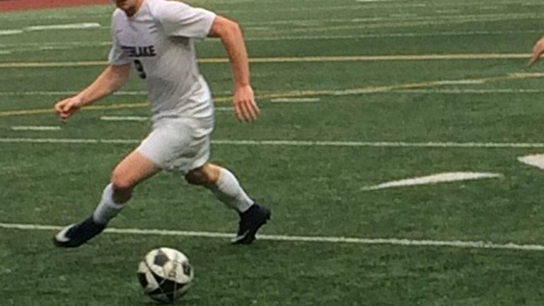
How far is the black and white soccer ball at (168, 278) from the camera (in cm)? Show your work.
Edge pixels: (136, 275), (194, 275)
Physical size: about 25.0 cm
Size in the image = 194 - 136 = 58 px
Focal length: about 1910 px
Depth = focal length * physical size / size in the image = 1910 * 25.0 / 58 = 823.3 cm
